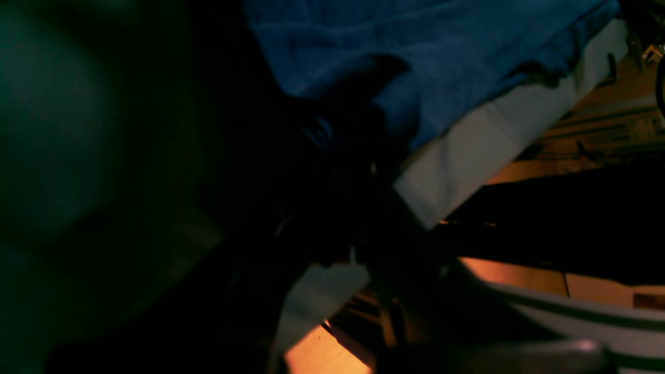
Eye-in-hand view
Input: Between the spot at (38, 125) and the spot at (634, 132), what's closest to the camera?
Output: The spot at (38, 125).
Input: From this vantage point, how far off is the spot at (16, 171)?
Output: 8.7 centimetres.
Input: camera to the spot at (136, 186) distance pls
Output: 10.5 centimetres.
